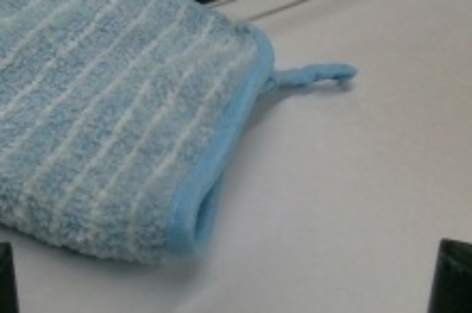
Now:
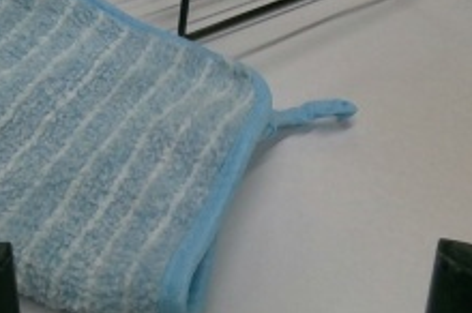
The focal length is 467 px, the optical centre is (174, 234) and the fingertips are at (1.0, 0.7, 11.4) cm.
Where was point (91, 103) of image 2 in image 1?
[92, 53]
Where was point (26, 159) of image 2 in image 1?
[27, 101]
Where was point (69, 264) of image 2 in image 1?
[73, 197]
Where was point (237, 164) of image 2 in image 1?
[241, 106]
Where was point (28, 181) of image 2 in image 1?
[30, 120]
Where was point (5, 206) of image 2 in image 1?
[6, 143]
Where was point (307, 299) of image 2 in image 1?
[312, 245]
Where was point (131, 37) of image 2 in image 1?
out of view
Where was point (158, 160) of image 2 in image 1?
[162, 105]
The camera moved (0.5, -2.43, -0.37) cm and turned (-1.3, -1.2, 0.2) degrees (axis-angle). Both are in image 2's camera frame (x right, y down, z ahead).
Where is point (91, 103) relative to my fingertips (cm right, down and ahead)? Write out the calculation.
In image 1: (92, 53)
Lens distortion: small
Without the rotation = (92, 53) rotated by (1.3, 1.2, -0.2) degrees = (101, 42)
Shift in y = 42 - 103 = -61 px
Pixels from centre = 42 - 234 = -192 px
Depth = (focal length * move down - pixels from centre * move ahead) / shift = (467 * (-2.43) - (-192) * (-0.37)) / (-61) = (-1134.81 - 71.04) / (-61) = -1205.85 / (-61) = 19.8 cm
Right of the camera = (x - centre x) * depth / focal length = (91 - 174) * 19.8 / 467 = -3.5 cm
Down from the camera = (y - centre y) * depth / focal length = (103 - 234) * 19.8 / 467 = -5.6 cm
From the fingertips = (right, down, depth) - fingertips = (-3.5, -5.6, 19.8) - (1.0, 0.7, 11.4) = (-4.5, -6.3, 8.4) cm
Is that point where the fingertips would close? no
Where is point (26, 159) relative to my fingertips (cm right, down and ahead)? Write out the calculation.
In image 1: (27, 101)
Lens distortion: small
Without the rotation = (27, 101) rotated by (1.3, 1.2, -0.2) degrees = (36, 91)
Shift in y = 91 - 159 = -68 px
Pixels from centre = 91 - 234 = -143 px
Depth = (focal length * move down - pixels from centre * move ahead) / shift = (467 * (-2.43) - (-143) * (-0.37)) / (-68) = (-1134.81 - 52.91) / (-68) = -1187.72 / (-68) = 17.5 cm
Right of the camera = (x - centre x) * depth / focal length = (26 - 174) * 17.5 / 467 = -5.5 cm
Down from the camera = (y - centre y) * depth / focal length = (159 - 234) * 17.5 / 467 = -2.8 cm
From the fingertips = (right, down, depth) - fingertips = (-5.5, -2.8, 17.5) - (1.0, 0.7, 11.4) = (-6.5, -3.5, 6.1) cm
Is that point where the fingertips would close? no
